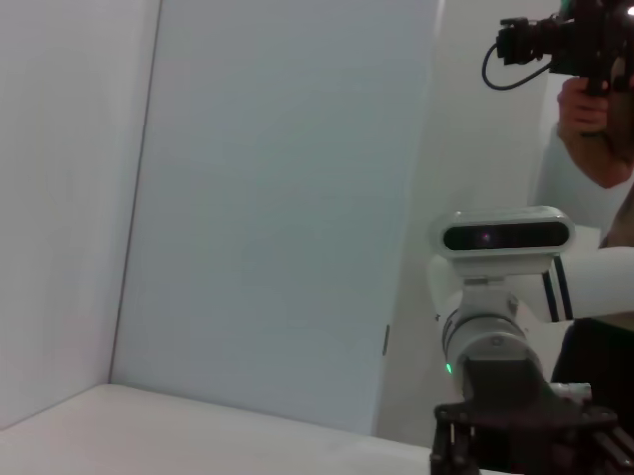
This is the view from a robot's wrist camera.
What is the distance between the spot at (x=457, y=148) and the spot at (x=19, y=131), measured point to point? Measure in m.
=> 1.591
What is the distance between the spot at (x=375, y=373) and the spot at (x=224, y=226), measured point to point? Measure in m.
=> 0.301
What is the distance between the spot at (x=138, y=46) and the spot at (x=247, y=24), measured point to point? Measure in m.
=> 0.159
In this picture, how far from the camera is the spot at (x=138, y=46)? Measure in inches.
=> 33.8
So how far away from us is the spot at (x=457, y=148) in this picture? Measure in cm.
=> 201.2
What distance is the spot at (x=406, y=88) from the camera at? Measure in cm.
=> 85.3
